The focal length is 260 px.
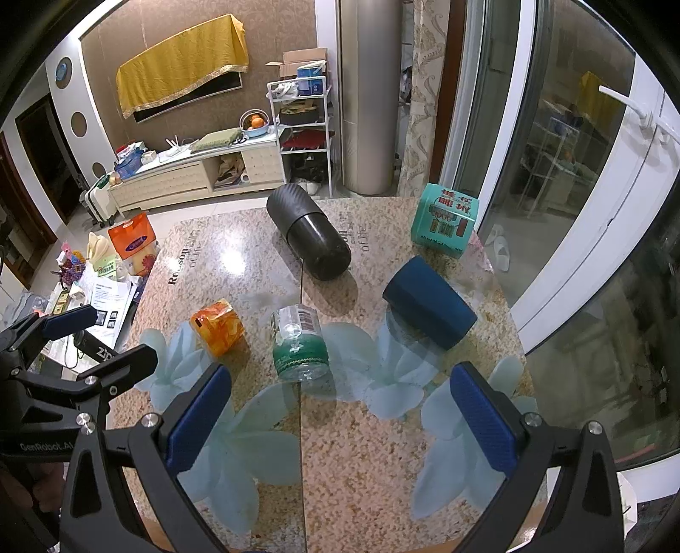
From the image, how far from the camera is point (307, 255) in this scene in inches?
12.85

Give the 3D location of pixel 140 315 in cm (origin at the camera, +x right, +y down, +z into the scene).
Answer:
(-32.0, 4.2, 32.8)

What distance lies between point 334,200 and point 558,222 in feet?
6.828

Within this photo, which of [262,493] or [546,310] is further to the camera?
[546,310]

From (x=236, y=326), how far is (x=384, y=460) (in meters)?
0.222

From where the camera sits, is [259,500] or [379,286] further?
[379,286]

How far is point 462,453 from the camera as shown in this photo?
0.695 ft

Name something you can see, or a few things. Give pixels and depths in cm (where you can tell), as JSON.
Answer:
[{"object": "green-labelled clear bottle", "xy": [300, 345]}, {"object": "large black cylinder", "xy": [308, 234], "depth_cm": 32.7}, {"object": "teal box", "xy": [444, 221]}, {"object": "orange packet", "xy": [218, 326], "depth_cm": 27.0}]

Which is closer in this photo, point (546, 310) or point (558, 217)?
point (546, 310)

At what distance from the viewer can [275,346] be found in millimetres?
250

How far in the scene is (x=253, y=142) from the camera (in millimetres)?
1442

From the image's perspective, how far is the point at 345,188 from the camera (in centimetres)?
173.6

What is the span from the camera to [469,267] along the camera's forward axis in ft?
1.163

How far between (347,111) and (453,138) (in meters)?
0.643

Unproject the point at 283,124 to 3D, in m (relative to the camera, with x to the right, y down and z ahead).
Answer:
(-0.335, -0.987, 1.320)

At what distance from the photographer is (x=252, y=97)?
140.4 centimetres

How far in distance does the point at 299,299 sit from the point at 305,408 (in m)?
0.138

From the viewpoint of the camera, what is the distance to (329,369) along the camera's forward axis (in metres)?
0.278
